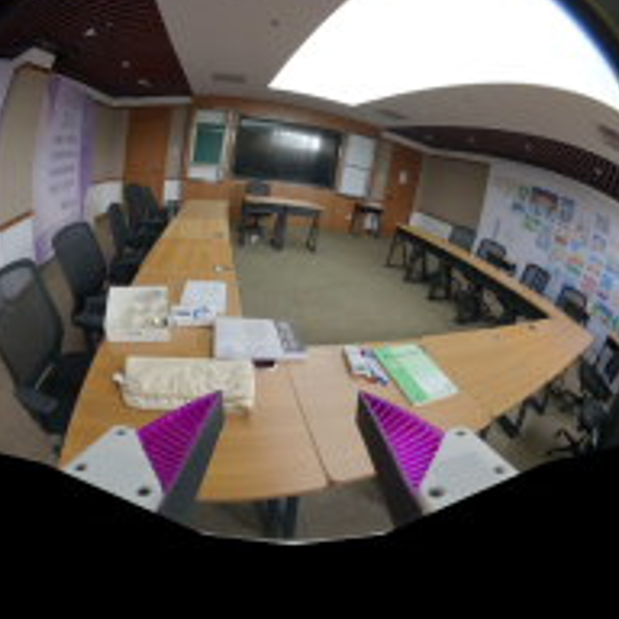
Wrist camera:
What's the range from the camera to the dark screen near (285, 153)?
The dark screen near (285, 153) sits about 5.24 m away.
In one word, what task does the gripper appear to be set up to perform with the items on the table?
Tidying
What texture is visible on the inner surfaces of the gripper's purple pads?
Parallel ridges
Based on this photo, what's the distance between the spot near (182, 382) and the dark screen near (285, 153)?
It's about 5.74 m.
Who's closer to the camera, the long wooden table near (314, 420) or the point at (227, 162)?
The long wooden table near (314, 420) sits closer.
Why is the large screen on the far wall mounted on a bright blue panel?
The panel around the large screen is brown, not bright blue.
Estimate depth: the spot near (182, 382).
0.64 m, roughly.
